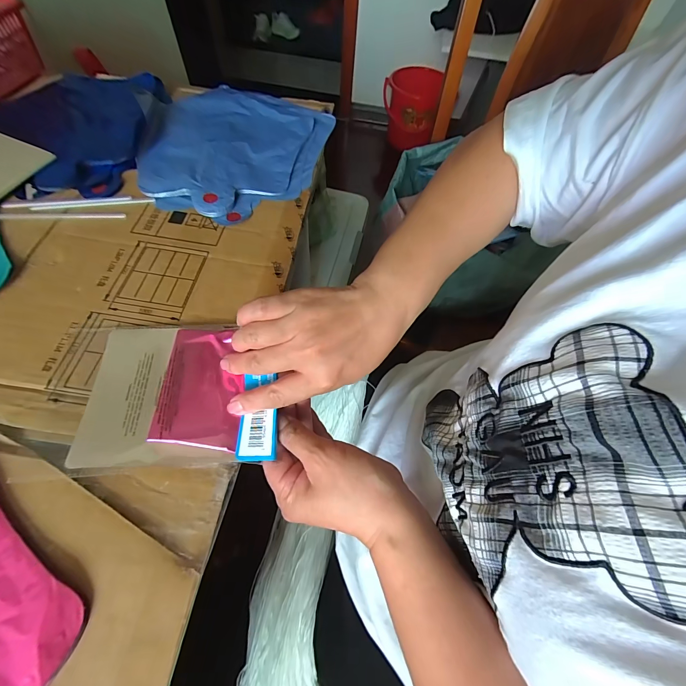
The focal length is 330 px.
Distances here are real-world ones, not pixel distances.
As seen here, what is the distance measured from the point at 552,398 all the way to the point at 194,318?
278 mm

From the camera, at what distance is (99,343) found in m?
0.280

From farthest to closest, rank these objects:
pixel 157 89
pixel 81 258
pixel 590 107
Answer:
1. pixel 157 89
2. pixel 81 258
3. pixel 590 107

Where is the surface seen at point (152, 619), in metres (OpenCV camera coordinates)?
(-0.114, 0.165, 0.196)

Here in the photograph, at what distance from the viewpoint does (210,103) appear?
0.470 m

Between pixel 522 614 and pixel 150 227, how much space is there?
42.4 cm

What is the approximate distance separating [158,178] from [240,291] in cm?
18.2

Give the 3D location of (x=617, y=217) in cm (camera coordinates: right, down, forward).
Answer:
(15.7, -7.2, 18.8)

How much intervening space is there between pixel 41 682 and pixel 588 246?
0.399 m

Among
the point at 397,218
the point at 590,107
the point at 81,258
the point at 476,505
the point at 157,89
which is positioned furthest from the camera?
the point at 397,218

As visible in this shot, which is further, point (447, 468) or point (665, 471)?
point (447, 468)

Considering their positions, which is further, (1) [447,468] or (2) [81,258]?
(2) [81,258]

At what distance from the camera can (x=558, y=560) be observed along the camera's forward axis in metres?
0.136

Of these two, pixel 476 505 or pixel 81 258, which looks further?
pixel 81 258

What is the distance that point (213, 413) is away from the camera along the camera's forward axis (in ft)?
0.834

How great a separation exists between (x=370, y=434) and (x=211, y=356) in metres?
0.196

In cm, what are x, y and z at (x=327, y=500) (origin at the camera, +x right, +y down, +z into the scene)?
(-1.1, 10.6, 22.1)

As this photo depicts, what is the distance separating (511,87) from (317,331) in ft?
2.778

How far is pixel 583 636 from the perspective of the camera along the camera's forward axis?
0.120 meters

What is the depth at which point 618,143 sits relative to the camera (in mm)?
197

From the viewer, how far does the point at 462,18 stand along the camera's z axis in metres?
0.636

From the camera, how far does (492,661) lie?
0.580 ft

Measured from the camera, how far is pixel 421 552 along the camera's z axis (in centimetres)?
20.5
